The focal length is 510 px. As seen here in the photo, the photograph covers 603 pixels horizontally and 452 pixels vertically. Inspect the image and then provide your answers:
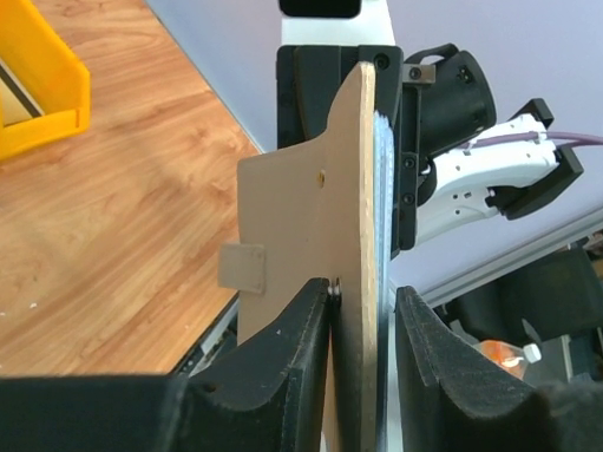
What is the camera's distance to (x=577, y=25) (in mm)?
710

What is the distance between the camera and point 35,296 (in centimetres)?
49.7

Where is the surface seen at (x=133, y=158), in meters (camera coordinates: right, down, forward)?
(-0.208, -0.085, 0.670)

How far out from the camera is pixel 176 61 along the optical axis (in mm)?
837

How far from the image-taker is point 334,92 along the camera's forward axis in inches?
9.00

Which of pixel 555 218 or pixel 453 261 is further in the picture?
pixel 453 261

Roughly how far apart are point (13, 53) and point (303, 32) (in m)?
0.45

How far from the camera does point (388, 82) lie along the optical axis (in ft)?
0.75

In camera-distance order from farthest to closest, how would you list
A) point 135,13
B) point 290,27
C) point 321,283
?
point 135,13 → point 290,27 → point 321,283

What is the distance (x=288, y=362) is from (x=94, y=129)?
62.8cm

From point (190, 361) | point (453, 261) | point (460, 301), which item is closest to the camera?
point (190, 361)

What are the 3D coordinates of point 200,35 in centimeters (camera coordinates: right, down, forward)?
(-17.8, -33.8, 92.8)

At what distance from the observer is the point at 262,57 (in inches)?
35.68

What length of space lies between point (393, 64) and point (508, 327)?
2.52m

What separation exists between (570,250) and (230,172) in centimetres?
260.6

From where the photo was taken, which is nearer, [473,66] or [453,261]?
[473,66]

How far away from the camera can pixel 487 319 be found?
246.2 centimetres

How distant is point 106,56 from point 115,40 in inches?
1.73

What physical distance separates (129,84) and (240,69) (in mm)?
254

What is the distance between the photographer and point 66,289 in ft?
1.71

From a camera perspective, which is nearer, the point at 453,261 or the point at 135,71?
the point at 135,71

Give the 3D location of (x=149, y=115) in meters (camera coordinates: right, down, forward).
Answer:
(-0.206, -0.153, 0.729)

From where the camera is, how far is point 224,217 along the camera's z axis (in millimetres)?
746
